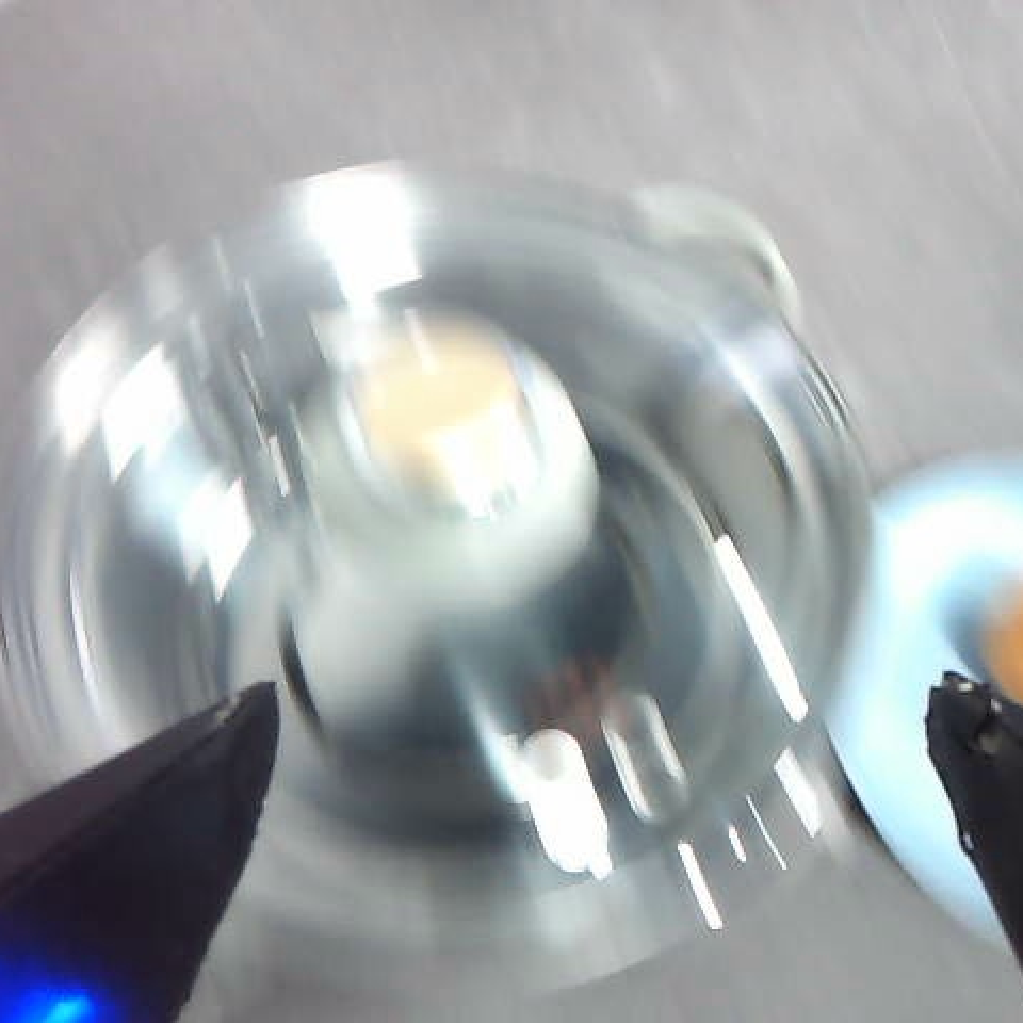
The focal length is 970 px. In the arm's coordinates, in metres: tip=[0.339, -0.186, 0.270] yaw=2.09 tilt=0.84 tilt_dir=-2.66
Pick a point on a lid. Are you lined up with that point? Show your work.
Lid: pixel (472, 459)
Where the gripper would land, going straight down: (586, 854)
Gap right in the image ≈ -0.029 m
Gap up in the image ≈ 0.080 m
Image right, in the arm's axes = (cos(yaw), sin(yaw)) = (cos(2.09), sin(2.09)) = (-0.496, 0.868)
Image up, in the arm's axes = (-sin(yaw), cos(yaw)) = (-0.868, -0.496)
Move = gap right × image right + gap up × image up = -0.029 × (-0.496, 0.868) + 0.080 × (-0.868, -0.496) = (-0.055, -0.065) m
New position = tip + move = (0.339, -0.186) + (-0.055, -0.065) = (0.284, -0.251) m
Distance to move = √((-0.055)² + (-0.065)²) = 0.085 m
Lined up (within 0.02 m)? 0.085 ≥ 0.02, so no
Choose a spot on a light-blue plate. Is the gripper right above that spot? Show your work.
Light-blue plate: pixel (968, 527)
Where the gripper would land, going straight down: (586, 854)
Gap right in the image ≈ 0.169 m
Gap up in the image ≈ 0.155 m
Image right, in the arm's axes = (cos(yaw), sin(yaw)) = (cos(2.09), sin(2.09)) = (-0.496, 0.868)
Image up, in the arm's axes = (-sin(yaw), cos(yaw)) = (-0.868, -0.496)
Move = gap right × image right + gap up × image up = 0.169 × (-0.496, 0.868) + 0.155 × (-0.868, -0.496) = (-0.218, 0.070) m
New position = tip + move = (0.339, -0.186) + (-0.218, 0.070) = (0.121, -0.116) m
Distance to move = √((-0.218)² + 0.070²) = 0.229 m
Lined up (within 0.02 m)? 0.229 ≥ 0.02, so no
